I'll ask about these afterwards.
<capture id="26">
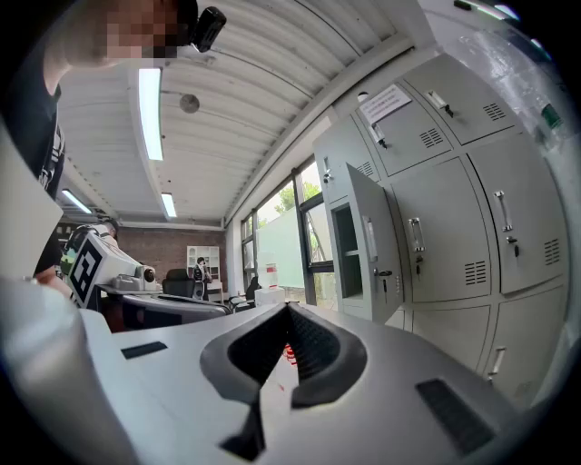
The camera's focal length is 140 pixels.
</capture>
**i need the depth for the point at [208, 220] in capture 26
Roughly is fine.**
~425 centimeters

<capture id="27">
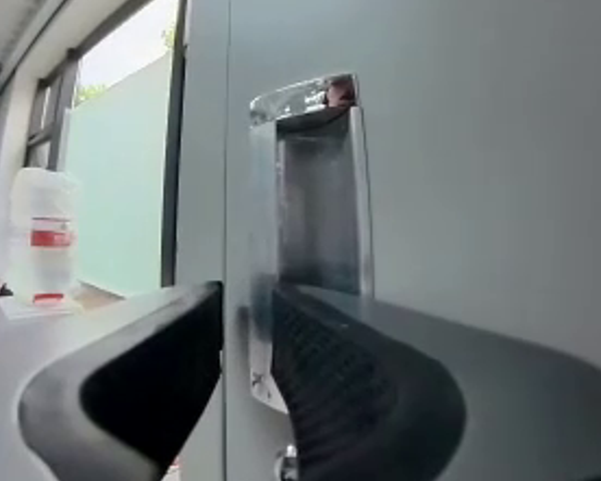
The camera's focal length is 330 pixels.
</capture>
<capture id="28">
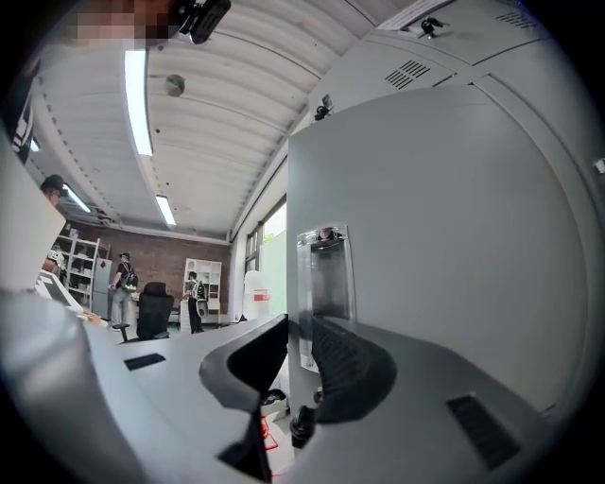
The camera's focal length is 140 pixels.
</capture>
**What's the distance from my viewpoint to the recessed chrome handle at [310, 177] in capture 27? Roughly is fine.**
~11 centimeters

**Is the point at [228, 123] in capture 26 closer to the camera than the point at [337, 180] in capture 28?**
no

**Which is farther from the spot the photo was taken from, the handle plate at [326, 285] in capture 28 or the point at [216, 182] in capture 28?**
the point at [216, 182] in capture 28

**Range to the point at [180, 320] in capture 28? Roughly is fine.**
~261 centimeters

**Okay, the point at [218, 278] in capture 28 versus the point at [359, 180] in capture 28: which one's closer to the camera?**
the point at [359, 180] in capture 28

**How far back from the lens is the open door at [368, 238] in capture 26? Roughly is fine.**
~28 centimeters

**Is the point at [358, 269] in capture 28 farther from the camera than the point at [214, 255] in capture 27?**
no

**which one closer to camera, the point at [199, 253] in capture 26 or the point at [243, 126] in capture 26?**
the point at [243, 126] in capture 26

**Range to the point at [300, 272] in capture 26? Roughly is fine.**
~194 centimeters

